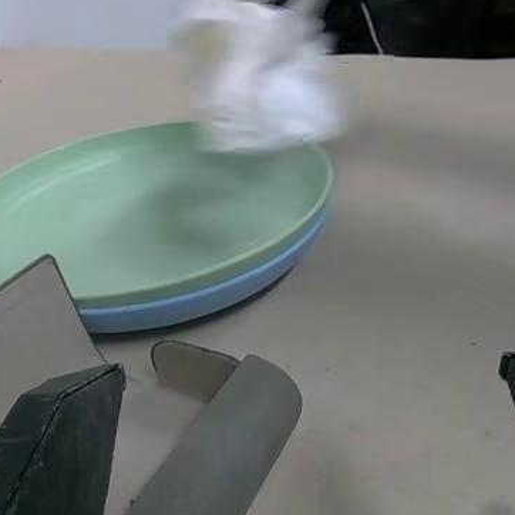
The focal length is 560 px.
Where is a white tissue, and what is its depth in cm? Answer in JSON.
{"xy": [262, 84], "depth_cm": 22.7}
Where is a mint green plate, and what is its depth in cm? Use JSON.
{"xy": [145, 216], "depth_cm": 31.7}
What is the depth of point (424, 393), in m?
0.203
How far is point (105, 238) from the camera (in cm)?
29.8
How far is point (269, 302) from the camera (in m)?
0.249
